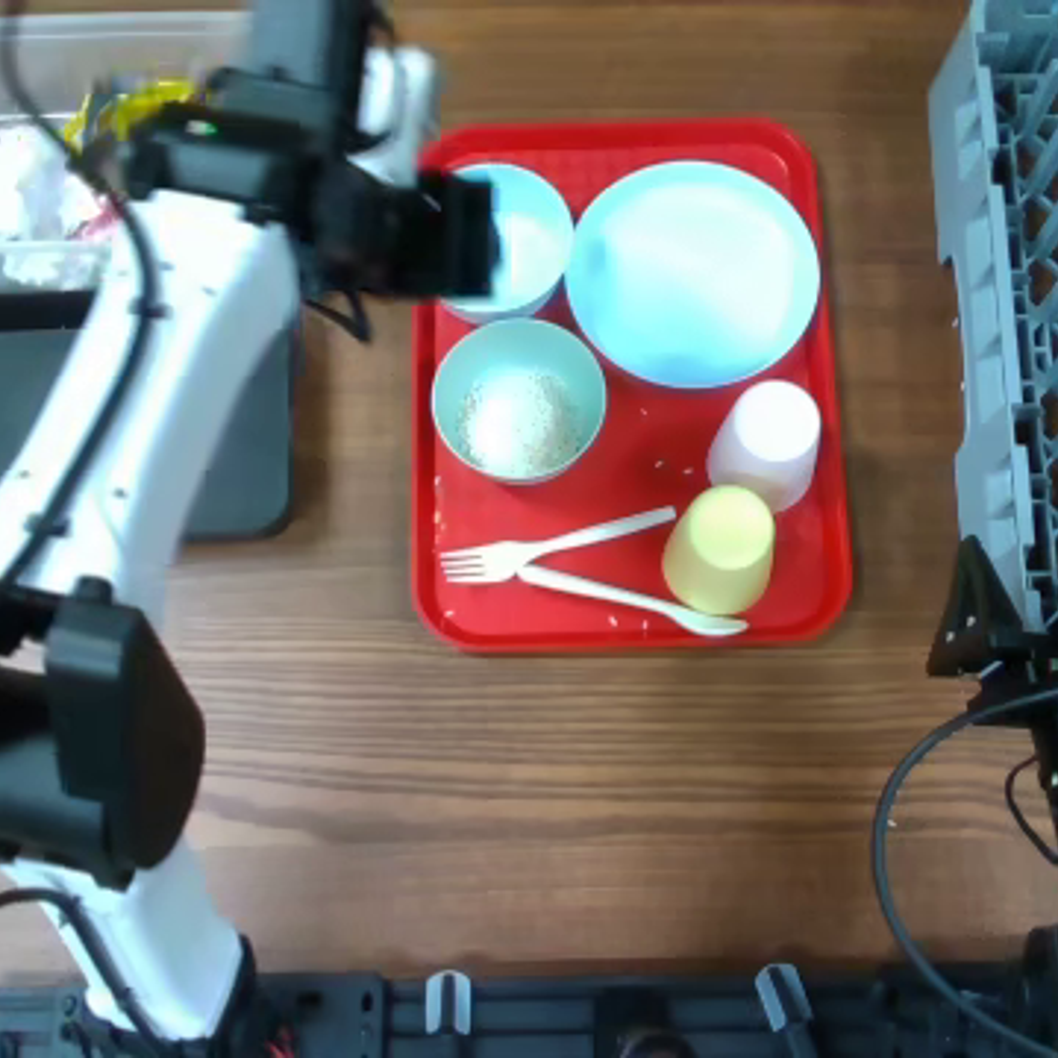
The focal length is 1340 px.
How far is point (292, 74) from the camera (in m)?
0.60
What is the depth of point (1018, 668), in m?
0.70
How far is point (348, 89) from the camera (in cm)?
62.3
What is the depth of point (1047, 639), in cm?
70.5
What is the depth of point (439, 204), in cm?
71.4
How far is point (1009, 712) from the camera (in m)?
0.73
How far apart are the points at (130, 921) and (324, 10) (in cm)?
40.2
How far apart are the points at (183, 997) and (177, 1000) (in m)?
0.004
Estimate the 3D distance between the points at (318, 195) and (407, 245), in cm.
15.5
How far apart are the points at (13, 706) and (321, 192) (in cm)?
23.8
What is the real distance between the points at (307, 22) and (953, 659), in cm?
45.8
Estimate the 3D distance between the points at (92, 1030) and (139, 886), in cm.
18.9
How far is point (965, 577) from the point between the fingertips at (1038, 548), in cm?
5.5
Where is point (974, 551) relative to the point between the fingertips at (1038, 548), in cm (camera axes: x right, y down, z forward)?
-4.6, 0.1, -3.0
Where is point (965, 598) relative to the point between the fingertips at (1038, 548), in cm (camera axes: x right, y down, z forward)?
-4.9, 2.8, -2.2
